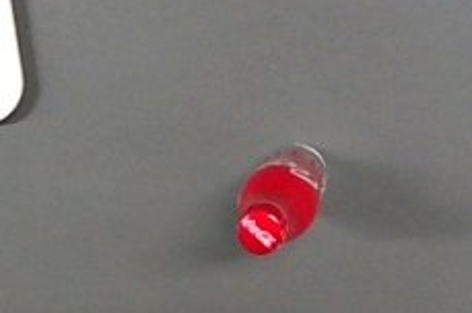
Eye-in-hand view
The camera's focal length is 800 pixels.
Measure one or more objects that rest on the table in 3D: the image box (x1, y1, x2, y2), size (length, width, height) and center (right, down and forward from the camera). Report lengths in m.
- red bottle: [237, 144, 326, 255], [0.048, 0.043, 0.176], [0.035, 0.022, 0.538] m

